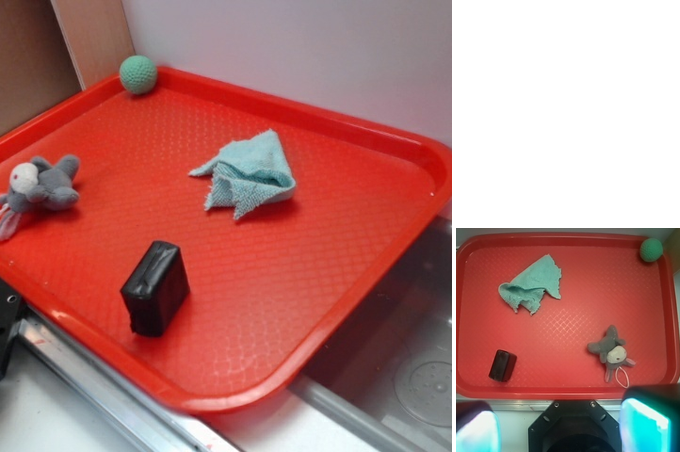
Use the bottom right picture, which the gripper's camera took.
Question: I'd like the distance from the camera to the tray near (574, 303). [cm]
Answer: 32.8 centimetres

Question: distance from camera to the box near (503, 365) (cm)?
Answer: 27.0 centimetres

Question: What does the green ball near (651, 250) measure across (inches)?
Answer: 1.8 inches

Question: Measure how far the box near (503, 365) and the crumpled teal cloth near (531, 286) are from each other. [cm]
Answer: 16.1 centimetres

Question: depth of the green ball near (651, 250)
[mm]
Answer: 308 millimetres

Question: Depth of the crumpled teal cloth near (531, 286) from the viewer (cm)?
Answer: 32.2 centimetres

